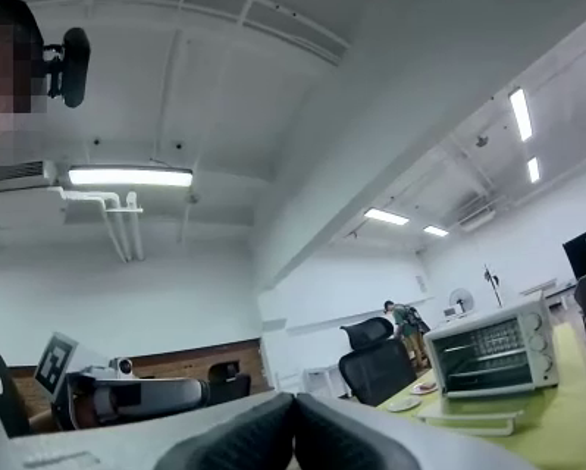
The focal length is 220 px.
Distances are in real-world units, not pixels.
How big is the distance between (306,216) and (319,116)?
106.8 cm

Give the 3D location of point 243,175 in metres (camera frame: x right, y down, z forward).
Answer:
(-0.638, -0.778, 2.866)

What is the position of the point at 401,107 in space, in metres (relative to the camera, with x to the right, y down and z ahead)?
(0.786, -0.972, 1.501)

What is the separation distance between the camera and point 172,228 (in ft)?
10.499

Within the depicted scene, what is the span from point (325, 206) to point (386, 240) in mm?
3775

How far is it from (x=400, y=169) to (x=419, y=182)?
299.2 centimetres

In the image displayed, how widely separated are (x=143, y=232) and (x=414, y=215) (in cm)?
550.9

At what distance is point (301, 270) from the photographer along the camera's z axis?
12.969 feet

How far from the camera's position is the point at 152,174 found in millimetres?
1952

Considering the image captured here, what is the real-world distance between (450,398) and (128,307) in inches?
133.88

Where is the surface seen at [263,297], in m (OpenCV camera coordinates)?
(-0.450, 0.934, 3.235)

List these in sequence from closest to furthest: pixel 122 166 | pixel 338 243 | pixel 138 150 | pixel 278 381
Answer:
pixel 122 166
pixel 138 150
pixel 278 381
pixel 338 243

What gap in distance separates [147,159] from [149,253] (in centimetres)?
139.2

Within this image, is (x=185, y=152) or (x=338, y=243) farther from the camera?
(x=338, y=243)

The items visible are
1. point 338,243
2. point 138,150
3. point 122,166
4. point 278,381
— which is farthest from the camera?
point 338,243

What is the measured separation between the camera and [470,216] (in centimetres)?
492.5

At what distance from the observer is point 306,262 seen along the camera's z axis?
161.43 inches

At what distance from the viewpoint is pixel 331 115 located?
213.7 cm

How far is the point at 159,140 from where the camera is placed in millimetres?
2144

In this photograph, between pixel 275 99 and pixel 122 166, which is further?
pixel 275 99

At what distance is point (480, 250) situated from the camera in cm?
478.6

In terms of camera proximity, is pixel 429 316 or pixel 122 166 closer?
pixel 122 166

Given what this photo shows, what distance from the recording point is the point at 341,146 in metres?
2.027
